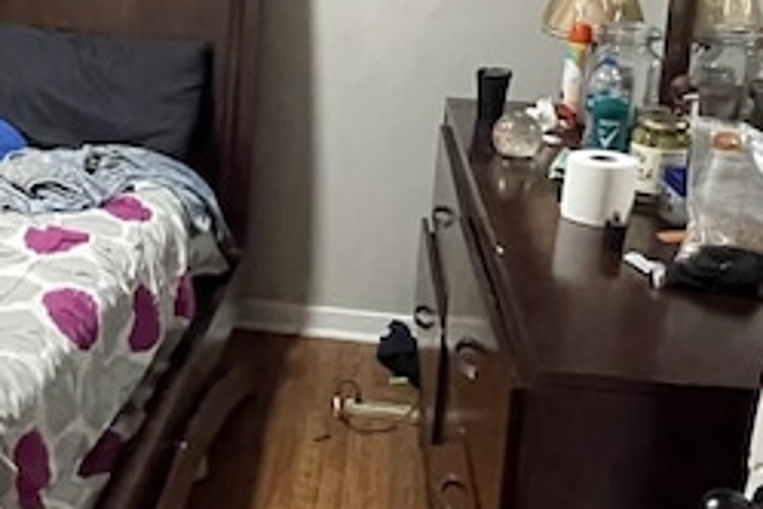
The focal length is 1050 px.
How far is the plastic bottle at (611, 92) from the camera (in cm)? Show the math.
Endpoints: (610, 45), (608, 152)
Physical size ≈ 19.2 cm
Apparent size = √((610 - 608)² + (152 - 45)²) = 107 px
Depth = focal length · physical size / apparent size = 1050 · 19.2 / 107 = 188.4 cm
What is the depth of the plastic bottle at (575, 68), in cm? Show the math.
Endpoints: (583, 22), (566, 114)
Physical size ≈ 19.4 cm
Apparent size = √((583 - 566)² + (114 - 22)²) = 94 px
Depth = focal length · physical size / apparent size = 1050 · 19.4 / 94 = 216.7 cm
